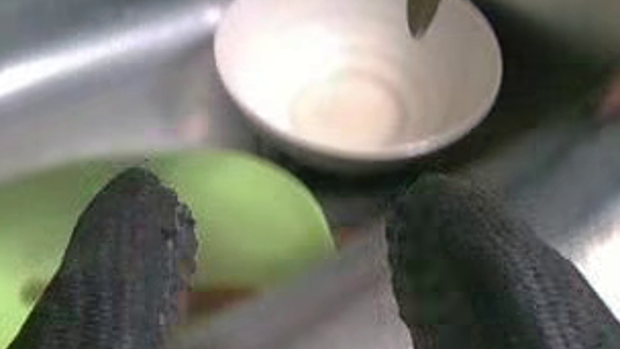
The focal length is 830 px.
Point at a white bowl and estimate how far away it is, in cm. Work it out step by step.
Location: (357, 66)
Edge pixels: (215, 61), (502, 61)
Size in pixels = 502 - 215 = 287 px
Real size ≈ 15.7 cm
Distance = focal length * real size / size in pixels = 830 * 15.7 / 287 = 45.4 cm
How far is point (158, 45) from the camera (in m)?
0.531
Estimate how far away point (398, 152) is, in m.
0.416
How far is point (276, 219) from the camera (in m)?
0.399
